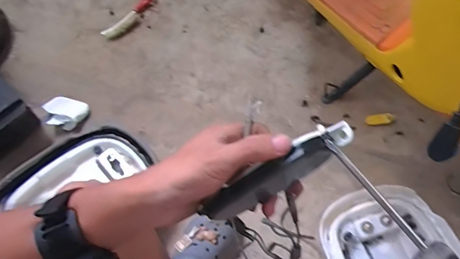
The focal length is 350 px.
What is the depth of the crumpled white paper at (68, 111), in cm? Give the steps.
Opposite edges: (41, 108), (89, 108)
True size ~ 12.4 cm
Size in pixels = 89 - 41 = 48 px
Distance from the camera = focal length * true size / size in pixels = 350 * 12.4 / 48 = 90.4 cm
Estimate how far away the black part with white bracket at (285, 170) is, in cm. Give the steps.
Opposite edges: (208, 217), (349, 126)
True size ~ 14.3 cm
Size in pixels = sqrt((349 - 208)**2 + (217 - 126)**2) = 168 px
Distance from the camera = focal length * true size / size in pixels = 350 * 14.3 / 168 = 29.8 cm
